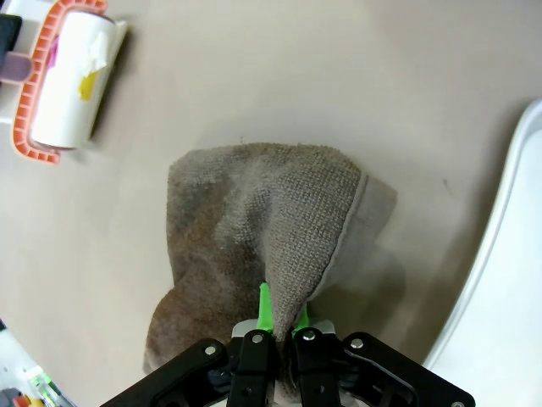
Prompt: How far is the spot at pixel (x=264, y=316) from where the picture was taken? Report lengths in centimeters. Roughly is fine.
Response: Around 12 centimeters.

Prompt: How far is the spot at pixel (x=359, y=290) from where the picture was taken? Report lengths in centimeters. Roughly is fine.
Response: Around 17 centimeters.

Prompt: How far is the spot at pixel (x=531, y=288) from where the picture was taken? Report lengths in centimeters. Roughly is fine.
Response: Around 14 centimeters.

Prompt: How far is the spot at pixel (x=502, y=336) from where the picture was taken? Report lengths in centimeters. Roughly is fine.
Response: Around 14 centimeters.

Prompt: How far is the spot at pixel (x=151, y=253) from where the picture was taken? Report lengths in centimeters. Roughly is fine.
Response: Around 22 centimeters.

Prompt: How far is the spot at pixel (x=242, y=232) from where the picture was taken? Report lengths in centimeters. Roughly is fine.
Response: Around 14 centimeters.

